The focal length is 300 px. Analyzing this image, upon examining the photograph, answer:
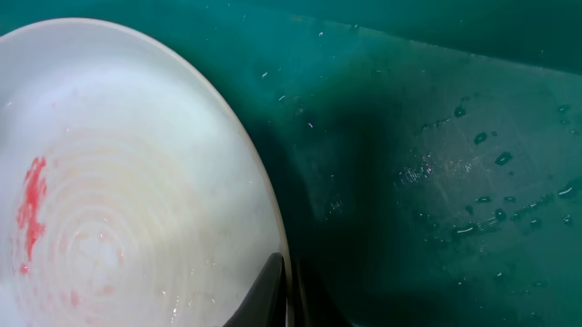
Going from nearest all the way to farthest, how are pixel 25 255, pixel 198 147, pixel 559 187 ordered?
1. pixel 559 187
2. pixel 198 147
3. pixel 25 255

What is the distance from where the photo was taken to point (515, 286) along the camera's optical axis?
8.1cm

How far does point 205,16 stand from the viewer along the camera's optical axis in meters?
0.11

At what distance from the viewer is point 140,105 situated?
4.47 inches

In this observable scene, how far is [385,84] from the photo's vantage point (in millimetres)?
90

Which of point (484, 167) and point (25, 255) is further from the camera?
point (25, 255)

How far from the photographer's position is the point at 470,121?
84 millimetres

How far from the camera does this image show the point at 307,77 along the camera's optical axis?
0.318 ft

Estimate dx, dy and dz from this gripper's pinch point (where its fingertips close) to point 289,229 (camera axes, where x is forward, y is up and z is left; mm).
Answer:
(3, 13, -1)

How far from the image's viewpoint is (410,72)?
0.09 meters

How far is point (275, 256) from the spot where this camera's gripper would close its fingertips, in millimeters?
10

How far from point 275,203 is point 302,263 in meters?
0.02

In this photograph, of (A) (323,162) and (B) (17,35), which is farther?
(B) (17,35)

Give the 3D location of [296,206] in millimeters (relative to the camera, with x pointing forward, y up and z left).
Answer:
(98, -15, -3)

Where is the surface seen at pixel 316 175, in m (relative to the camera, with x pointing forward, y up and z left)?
(0.096, -0.004, -0.009)

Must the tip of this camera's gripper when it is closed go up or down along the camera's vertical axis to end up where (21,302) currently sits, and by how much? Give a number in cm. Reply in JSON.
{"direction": "down", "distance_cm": 2.9}

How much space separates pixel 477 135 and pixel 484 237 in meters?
0.03

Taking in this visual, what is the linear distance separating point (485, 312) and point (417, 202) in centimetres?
3.6

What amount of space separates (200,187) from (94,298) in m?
0.07

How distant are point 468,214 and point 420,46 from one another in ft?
0.17

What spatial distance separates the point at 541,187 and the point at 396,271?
0.148 ft

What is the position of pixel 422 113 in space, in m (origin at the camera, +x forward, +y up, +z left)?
(0.087, 0.014, -0.040)

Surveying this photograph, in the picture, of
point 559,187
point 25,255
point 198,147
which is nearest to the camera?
point 559,187

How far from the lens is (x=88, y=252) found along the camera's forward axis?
0.12 meters

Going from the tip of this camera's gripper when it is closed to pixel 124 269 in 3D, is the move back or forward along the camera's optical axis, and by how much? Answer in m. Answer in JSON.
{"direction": "forward", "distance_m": 0.022}

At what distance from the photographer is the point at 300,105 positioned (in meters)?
0.10
